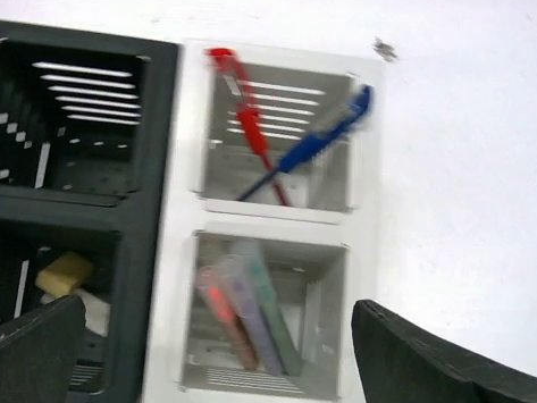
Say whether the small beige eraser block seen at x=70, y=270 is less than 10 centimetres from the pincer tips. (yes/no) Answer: no
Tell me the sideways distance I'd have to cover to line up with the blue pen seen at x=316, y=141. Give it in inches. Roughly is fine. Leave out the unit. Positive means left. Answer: -2
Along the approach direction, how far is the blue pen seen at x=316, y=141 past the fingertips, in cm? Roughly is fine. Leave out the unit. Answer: 11
